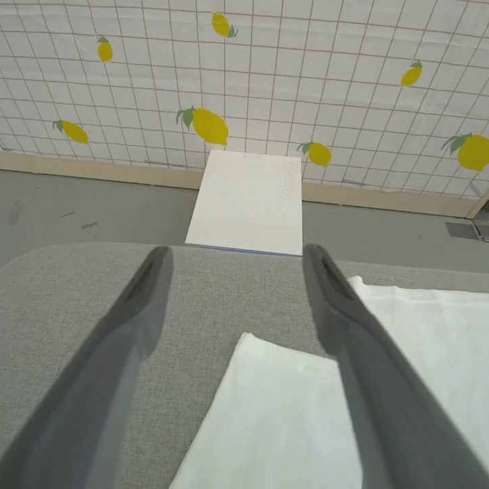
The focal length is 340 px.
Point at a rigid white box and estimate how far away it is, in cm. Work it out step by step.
Location: (250, 204)
Opposite edges: (197, 197), (301, 206)
Size in pixels = √((301 - 197)² + (206 - 197)²) = 104 px
Real size ≈ 22.0 cm
Distance from the camera = focal length × real size / size in pixels = 340 × 22.0 / 104 = 71.9 cm
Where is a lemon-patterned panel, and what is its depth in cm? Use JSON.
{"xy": [267, 81], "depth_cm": 67.4}
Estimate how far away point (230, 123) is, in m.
0.756
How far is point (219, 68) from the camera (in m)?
0.667
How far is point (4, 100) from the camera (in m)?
0.789
